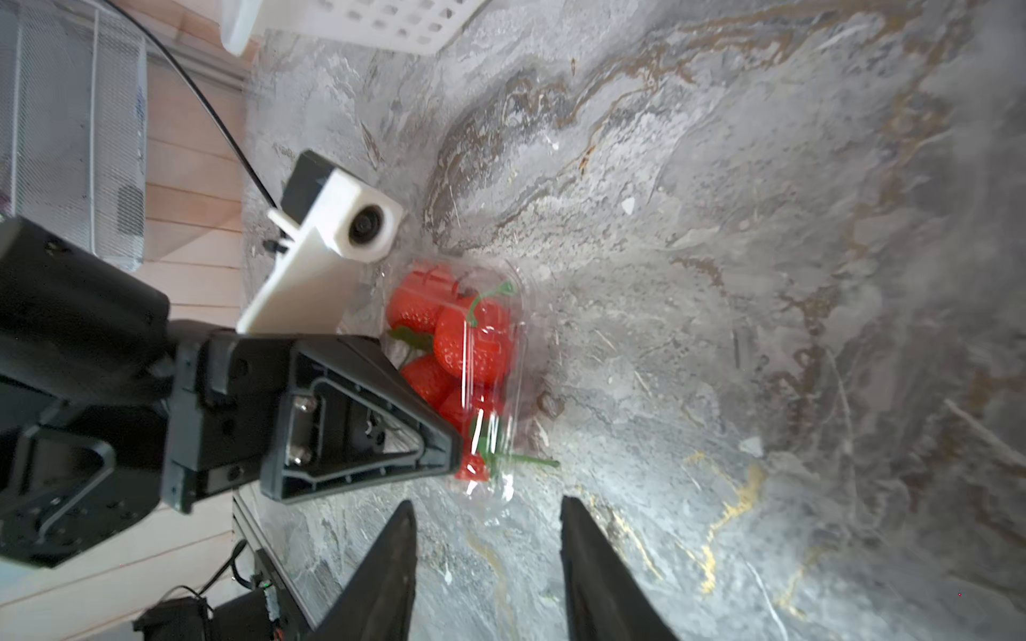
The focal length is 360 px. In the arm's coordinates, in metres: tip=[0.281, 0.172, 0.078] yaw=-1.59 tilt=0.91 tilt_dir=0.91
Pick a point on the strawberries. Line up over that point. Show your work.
Strawberries: pixel (472, 343)
Where the gripper would land: (618, 457)
Gap right in the image ≈ -0.055 m
Gap up in the image ≈ 0.041 m
Image right, in the arm's axes = (cos(yaw), sin(yaw)) = (cos(-1.59), sin(-1.59)) = (-0.019, -1.000)
Image up, in the arm's axes = (-sin(yaw), cos(yaw)) = (1.000, -0.019)
Move = gap right × image right + gap up × image up = -0.055 × (-0.019, -1.000) + 0.041 × (1.000, -0.019) = (0.042, 0.054) m
New position = tip + move = (0.281, 0.172) + (0.042, 0.054) = (0.323, 0.226) m
Distance to move = √(0.042² + 0.054²) = 0.068 m
Lined up before the move (within 0.02 m)? 0.068 ≥ 0.02, so no
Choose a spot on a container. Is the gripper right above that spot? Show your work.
Container: pixel (519, 310)
Where the gripper would land: (618, 457)
Gap right in the image ≈ -0.052 m
Gap up in the image ≈ 0.056 m
Image right, in the arm's axes = (cos(yaw), sin(yaw)) = (cos(-1.59), sin(-1.59)) = (-0.019, -1.000)
Image up, in the arm's axes = (-sin(yaw), cos(yaw)) = (1.000, -0.019)
Move = gap right × image right + gap up × image up = -0.052 × (-0.019, -1.000) + 0.056 × (1.000, -0.019) = (0.057, 0.051) m
New position = tip + move = (0.281, 0.172) + (0.057, 0.051) = (0.338, 0.223) m
Distance to move = √(0.057² + 0.051²) = 0.076 m
Lined up (within 0.02 m)? 0.076 ≥ 0.02, so no
